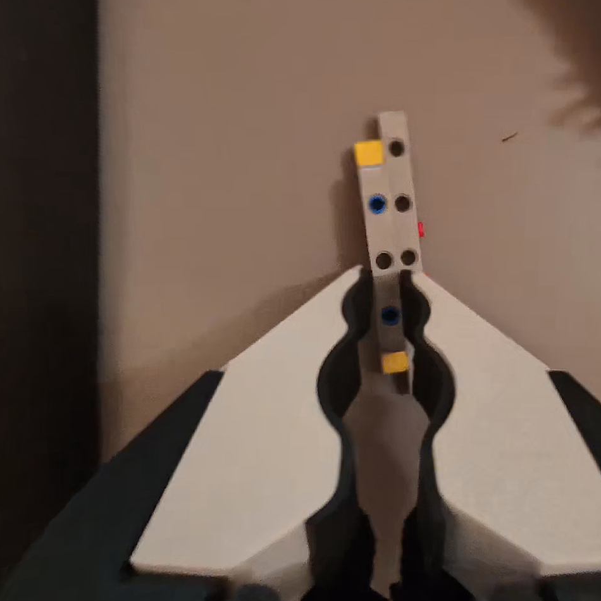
further back: the spot at (158, 558) or the small grey beam assembly at (390, 206) - The small grey beam assembly at (390, 206).
the spot at (433, 377) compared to the spot at (355, 229), nearer - The spot at (433, 377).
the spot at (549, 2) camera depth - 5.8 inches.
Distance (the small grey beam assembly at (390, 206), the spot at (433, 377)) - 2.6 inches.
line length the spot at (477, 232) to the spot at (355, 229) - 1.5 inches.
camera depth of the spot at (477, 232) - 6.2 inches.
the spot at (73, 467) camera depth - 6.6 inches.
3D dist the spot at (549, 2) to the spot at (189, 370) - 6.3 inches.
